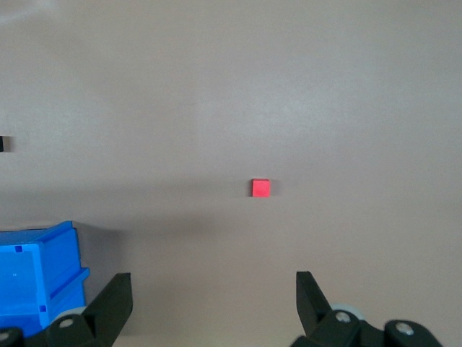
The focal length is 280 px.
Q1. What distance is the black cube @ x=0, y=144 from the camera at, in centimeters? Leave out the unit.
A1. 62.2

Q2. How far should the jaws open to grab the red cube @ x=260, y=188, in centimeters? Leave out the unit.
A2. 4.0

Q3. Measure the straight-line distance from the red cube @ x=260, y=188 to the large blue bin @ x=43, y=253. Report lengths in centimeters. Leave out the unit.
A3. 43.2

